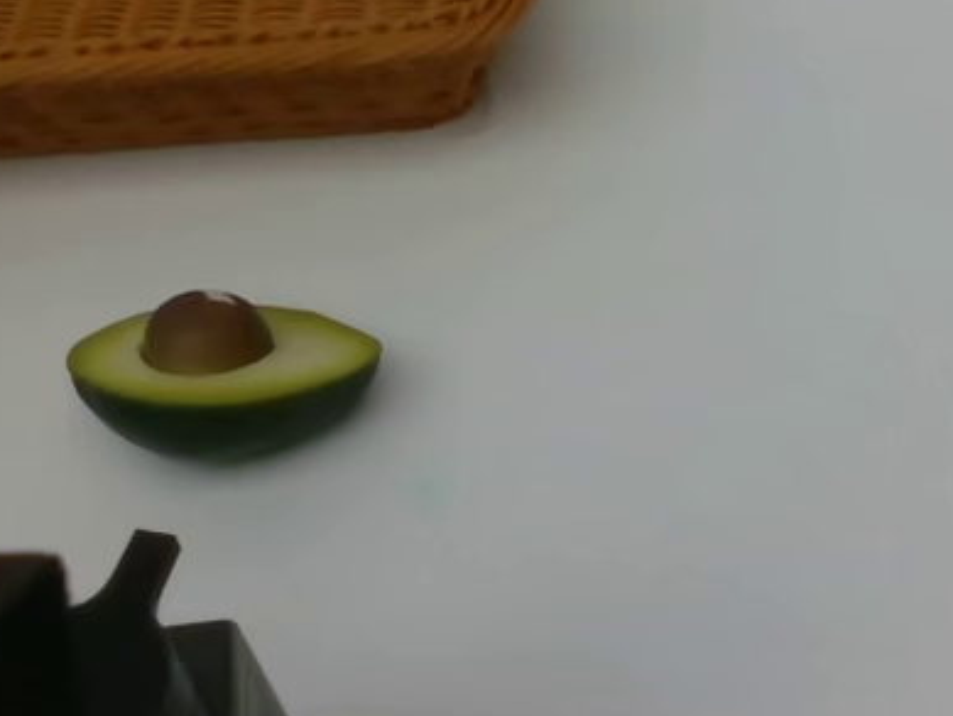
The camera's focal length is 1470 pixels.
[request] From the wrist camera view, how far is the orange-tan basket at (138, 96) from the fingertips?
A: 24.8 centimetres B: 43.3 centimetres
[reply] B
